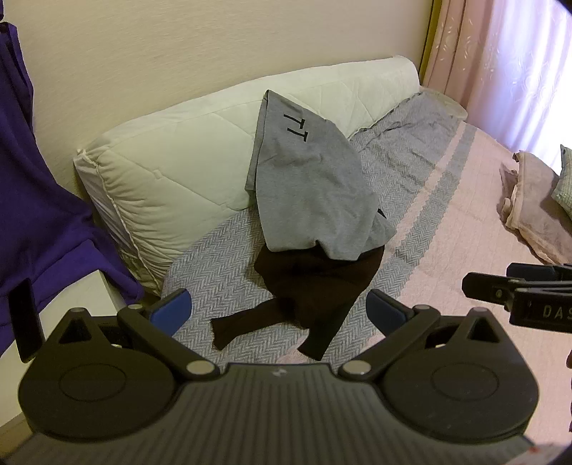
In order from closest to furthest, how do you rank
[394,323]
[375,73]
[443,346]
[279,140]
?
1. [443,346]
2. [394,323]
3. [279,140]
4. [375,73]

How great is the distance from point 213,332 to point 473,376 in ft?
1.424

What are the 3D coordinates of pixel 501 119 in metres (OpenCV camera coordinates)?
(1.616, -0.855, 1.364)

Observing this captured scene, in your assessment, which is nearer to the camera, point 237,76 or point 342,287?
point 342,287

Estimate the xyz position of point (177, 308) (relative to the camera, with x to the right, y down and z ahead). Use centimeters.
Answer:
(-5.2, 3.6, 11.5)

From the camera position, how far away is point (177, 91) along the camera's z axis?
47.8cm

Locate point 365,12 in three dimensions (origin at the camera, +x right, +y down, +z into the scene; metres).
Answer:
(0.325, -0.905, 0.775)

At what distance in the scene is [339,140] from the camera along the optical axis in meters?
0.673

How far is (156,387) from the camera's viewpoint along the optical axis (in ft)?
0.164

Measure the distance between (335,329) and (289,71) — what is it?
70.3cm

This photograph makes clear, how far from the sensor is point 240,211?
1.942 feet

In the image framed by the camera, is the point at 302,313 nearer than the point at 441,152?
Yes

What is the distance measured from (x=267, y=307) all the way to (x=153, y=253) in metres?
0.265

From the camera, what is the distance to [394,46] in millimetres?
1086

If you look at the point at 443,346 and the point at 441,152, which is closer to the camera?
the point at 443,346

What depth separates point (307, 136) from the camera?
0.615 metres

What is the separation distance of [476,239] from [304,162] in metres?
0.561

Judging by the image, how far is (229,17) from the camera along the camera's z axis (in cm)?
44.9

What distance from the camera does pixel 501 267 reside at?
0.592 m

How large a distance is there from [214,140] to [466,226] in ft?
2.406

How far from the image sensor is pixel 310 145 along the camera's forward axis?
0.616 meters

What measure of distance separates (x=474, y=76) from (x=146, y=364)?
90.53 inches

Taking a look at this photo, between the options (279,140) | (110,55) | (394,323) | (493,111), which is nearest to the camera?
(394,323)
